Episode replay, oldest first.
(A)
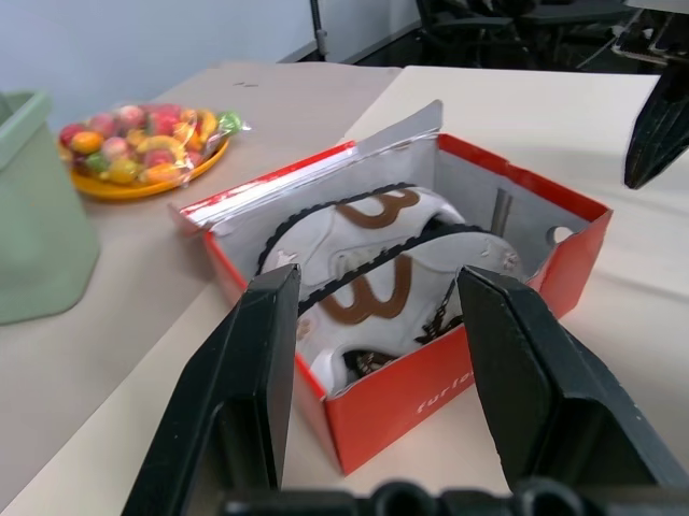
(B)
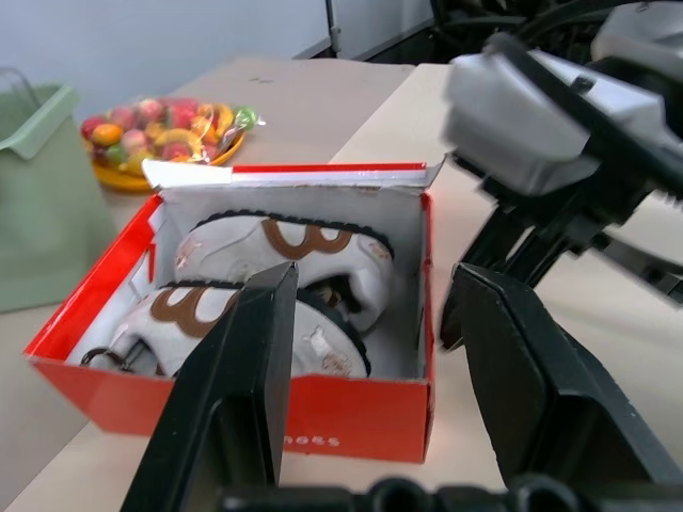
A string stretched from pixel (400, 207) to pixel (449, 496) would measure 0.248 meters.
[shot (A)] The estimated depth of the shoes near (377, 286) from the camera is 0.242 meters.
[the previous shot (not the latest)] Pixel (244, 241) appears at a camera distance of 0.301 meters.
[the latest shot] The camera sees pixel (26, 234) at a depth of 0.294 meters.
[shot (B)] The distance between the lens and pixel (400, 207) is 0.290 meters.
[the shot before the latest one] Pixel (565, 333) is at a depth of 0.069 meters.
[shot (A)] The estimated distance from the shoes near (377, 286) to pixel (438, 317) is 0.038 meters.
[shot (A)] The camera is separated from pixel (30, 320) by 0.334 meters.
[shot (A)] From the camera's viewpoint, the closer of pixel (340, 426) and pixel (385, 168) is pixel (340, 426).
